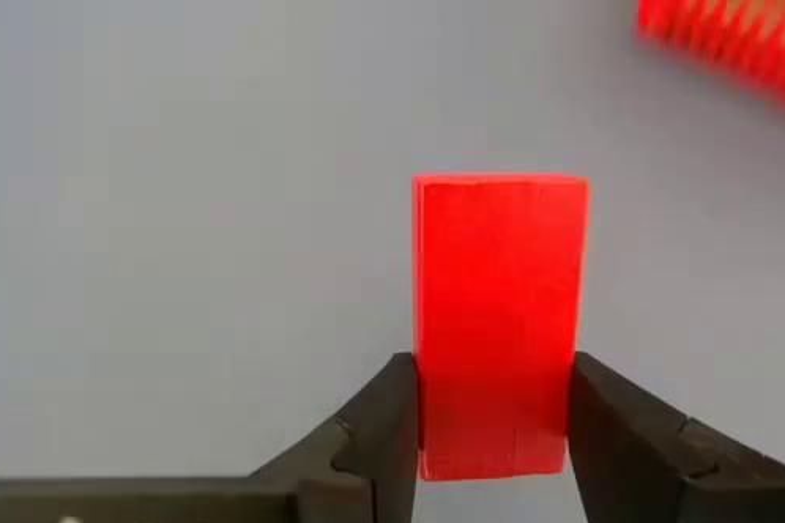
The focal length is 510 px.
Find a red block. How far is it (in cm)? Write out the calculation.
Position in the image: (502, 222)
Edges: (500, 175), (500, 476)
Size in pixels = 476 - 175 = 301 px
Real size ≈ 6.0 cm
Depth = focal length * real size / size in pixels = 510 * 6.0 / 301 = 10.2 cm
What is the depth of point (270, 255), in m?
0.188
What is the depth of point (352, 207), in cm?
19.4
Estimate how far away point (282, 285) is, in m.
0.185
